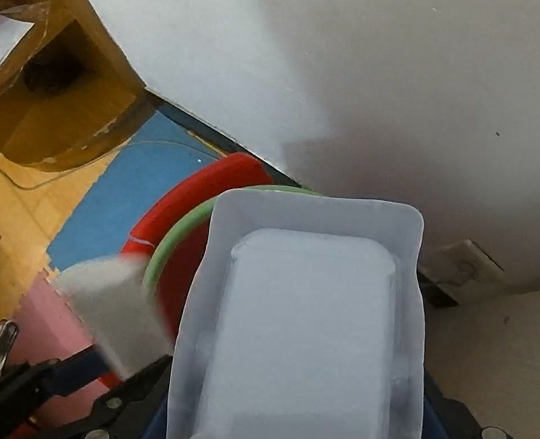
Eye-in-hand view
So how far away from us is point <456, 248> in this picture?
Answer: Approx. 439 mm.
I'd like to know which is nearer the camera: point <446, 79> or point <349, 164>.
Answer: Point <446, 79>.
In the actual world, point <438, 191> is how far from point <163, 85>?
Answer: Approx. 623 mm.
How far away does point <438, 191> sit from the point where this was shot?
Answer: Approx. 371 mm.
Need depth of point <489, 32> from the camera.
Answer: Approx. 165 mm.
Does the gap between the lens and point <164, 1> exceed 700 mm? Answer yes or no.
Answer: No.
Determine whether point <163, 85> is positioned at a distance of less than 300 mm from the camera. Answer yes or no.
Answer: No.
